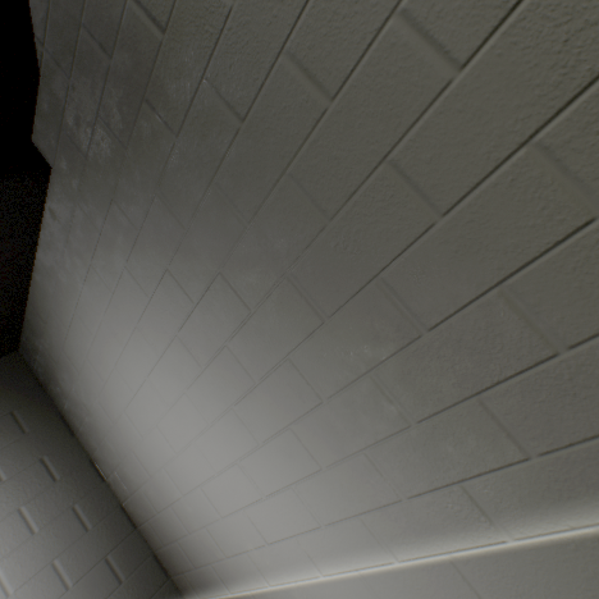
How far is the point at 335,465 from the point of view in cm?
127

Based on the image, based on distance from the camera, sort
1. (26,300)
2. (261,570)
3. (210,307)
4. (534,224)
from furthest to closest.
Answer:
(26,300) → (261,570) → (210,307) → (534,224)

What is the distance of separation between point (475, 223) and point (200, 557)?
7.02 feet

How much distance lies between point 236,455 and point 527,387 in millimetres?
1101

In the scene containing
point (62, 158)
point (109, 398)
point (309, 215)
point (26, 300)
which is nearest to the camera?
point (309, 215)

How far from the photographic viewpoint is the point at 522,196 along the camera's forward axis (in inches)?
27.7

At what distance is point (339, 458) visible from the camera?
4.09 feet

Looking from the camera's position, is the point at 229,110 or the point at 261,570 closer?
the point at 229,110

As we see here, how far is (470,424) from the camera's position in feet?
3.09

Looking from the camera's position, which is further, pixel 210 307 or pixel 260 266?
pixel 210 307

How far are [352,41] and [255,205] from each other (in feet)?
1.48

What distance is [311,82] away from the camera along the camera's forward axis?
846mm

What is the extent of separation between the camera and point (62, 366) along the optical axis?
7.66 ft

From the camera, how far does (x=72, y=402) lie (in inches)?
96.2

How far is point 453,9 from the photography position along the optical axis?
0.65m

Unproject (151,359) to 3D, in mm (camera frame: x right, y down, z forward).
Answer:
(-603, 237, 1698)

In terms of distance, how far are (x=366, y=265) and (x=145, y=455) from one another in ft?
5.55

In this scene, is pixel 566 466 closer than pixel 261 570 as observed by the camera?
Yes

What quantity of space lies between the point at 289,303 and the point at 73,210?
1084 millimetres

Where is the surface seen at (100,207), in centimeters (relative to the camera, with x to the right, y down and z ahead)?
(-74, -34, 151)

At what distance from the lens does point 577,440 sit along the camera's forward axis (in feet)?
2.67

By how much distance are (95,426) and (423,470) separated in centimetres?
196

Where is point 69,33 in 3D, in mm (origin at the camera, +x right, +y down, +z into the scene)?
(-728, -844, 1247)
